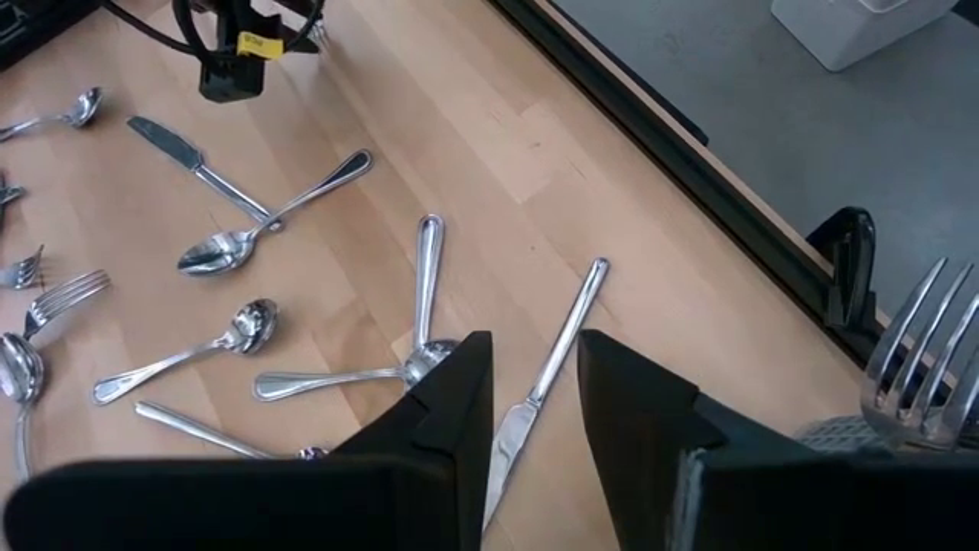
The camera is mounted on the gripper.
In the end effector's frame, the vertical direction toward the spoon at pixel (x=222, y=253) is down.
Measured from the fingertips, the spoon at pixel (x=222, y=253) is 374 millimeters away.
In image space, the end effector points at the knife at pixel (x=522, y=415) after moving down.
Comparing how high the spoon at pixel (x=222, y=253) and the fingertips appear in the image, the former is higher.
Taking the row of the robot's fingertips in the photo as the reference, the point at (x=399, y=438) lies below it.
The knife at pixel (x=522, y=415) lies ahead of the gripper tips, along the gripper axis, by 185 millimeters.
